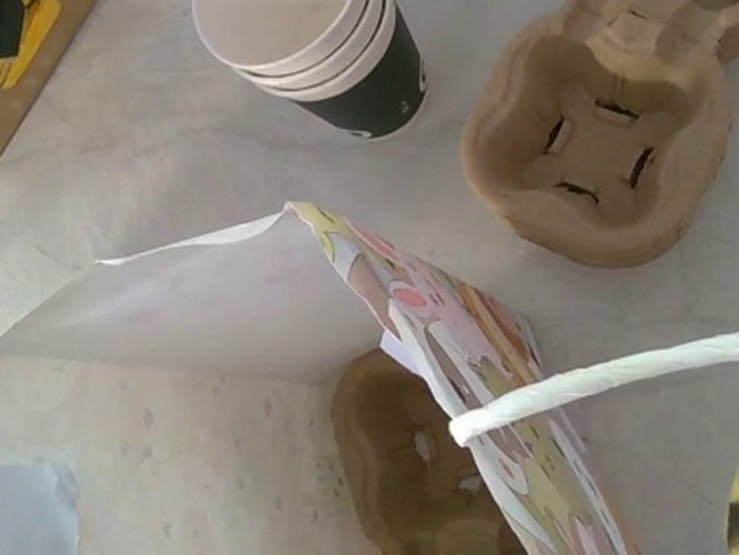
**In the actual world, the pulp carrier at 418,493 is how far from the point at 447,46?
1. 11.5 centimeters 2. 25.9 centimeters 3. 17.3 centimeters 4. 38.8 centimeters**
2

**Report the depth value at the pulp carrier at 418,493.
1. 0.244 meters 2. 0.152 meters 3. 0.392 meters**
3

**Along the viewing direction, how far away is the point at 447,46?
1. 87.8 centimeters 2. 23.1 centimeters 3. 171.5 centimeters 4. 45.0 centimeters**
4

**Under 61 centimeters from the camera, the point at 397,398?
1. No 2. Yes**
2

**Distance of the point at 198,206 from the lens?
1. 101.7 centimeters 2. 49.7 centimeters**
2

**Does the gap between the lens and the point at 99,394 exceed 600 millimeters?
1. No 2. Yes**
1

